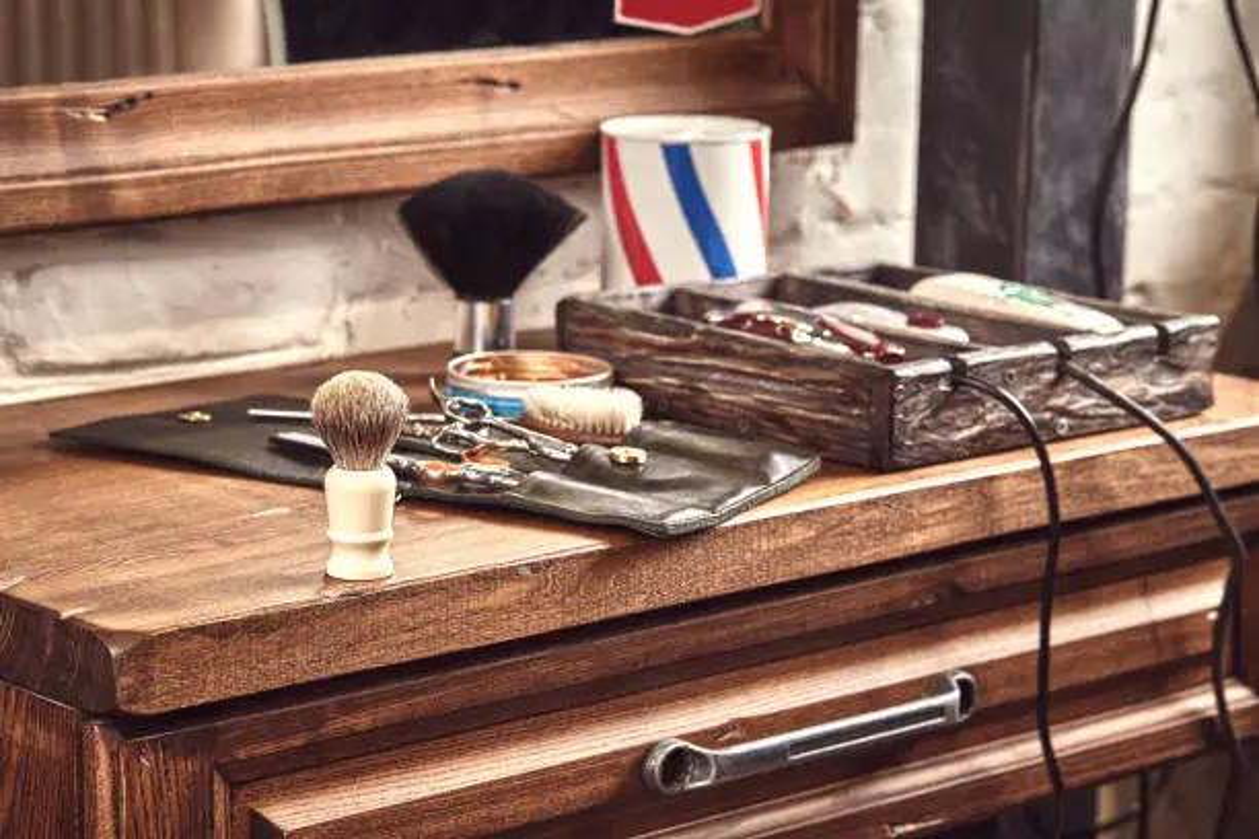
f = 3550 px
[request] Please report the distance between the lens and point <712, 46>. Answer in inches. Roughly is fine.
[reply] approximately 101 inches
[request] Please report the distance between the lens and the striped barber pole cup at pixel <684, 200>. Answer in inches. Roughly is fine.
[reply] approximately 94 inches
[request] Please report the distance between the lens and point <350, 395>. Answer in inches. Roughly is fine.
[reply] approximately 72 inches
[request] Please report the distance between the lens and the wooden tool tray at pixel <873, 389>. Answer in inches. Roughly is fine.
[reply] approximately 82 inches
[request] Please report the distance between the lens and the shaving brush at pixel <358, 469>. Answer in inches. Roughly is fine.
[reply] approximately 73 inches
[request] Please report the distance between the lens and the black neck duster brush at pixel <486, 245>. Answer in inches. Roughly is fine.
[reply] approximately 89 inches
